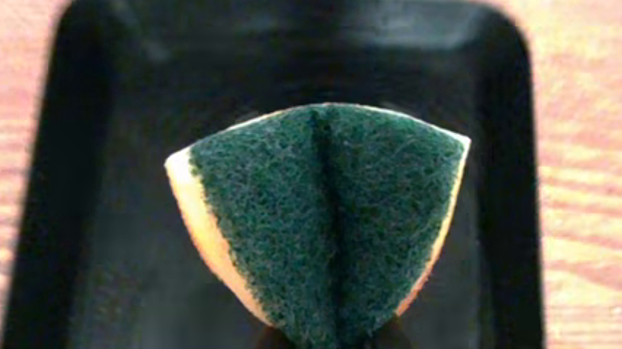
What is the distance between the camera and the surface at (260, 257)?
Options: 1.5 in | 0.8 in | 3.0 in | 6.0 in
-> 3.0 in
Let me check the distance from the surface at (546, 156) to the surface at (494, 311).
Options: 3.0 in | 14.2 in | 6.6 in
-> 3.0 in
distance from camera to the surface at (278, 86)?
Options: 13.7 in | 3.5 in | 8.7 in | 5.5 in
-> 8.7 in
